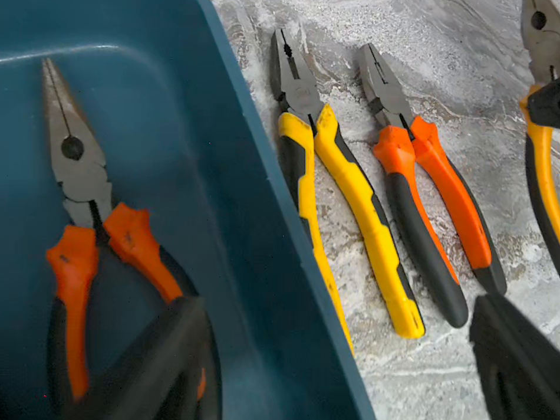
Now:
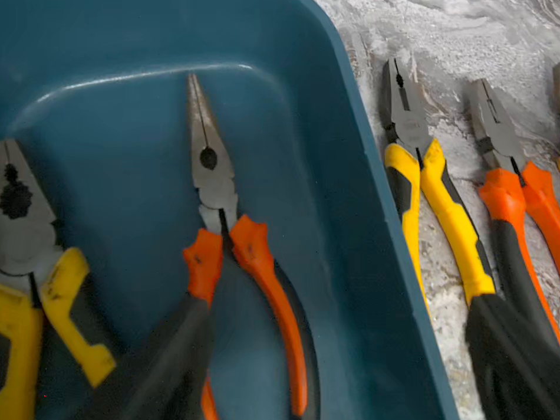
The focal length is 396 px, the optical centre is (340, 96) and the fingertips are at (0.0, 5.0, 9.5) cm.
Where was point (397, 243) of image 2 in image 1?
[286, 211]
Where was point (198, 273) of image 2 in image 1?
[68, 274]
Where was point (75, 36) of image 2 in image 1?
out of view
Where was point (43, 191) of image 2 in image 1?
out of view
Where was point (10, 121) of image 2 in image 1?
out of view
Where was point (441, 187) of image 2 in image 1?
[335, 149]
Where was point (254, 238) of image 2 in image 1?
[133, 226]
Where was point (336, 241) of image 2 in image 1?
[230, 217]
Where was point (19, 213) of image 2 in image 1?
out of view
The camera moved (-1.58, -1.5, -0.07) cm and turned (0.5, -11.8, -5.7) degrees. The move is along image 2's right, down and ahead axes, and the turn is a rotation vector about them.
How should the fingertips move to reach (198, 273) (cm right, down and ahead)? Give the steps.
Match in image 1: (68, 274)
Lens distortion: small
With the camera's turn undone = (68, 274) rotated by (-0.5, 11.8, 5.7) degrees = (160, 237)
Parallax in x = 160 - 198 = -38 px
Pixels from centre = 160 - 340 = -180 px
Depth = (focal length * move right - pixels from centre * move ahead) / parallax = (396 * (-1.58) - (-180) * (-0.07)) / (-38) = (-625.68 - 12.6) / (-38) = -638.28 / (-38) = 16.8 cm
Right of the camera: about -6.0 cm
Down from the camera: about 7.1 cm
From the fingertips = (right, down, depth) - fingertips = (-6.0, 7.1, 16.8) - (0.0, 5.0, 9.5) = (-6.0, 2.1, 7.3) cm
Is that point where the fingertips would close? no
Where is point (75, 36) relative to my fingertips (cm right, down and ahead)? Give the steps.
Match in image 1: out of view, so can't triangulate
Estimated depth: about 17.9 cm
Right of the camera: about -11.9 cm
Down from the camera: about -2.5 cm
From the fingertips = (right, down, depth) - fingertips = (-11.9, -2.5, 17.9) - (0.0, 5.0, 9.5) = (-11.9, -7.5, 8.4) cm
Is that point where the fingertips would close? no
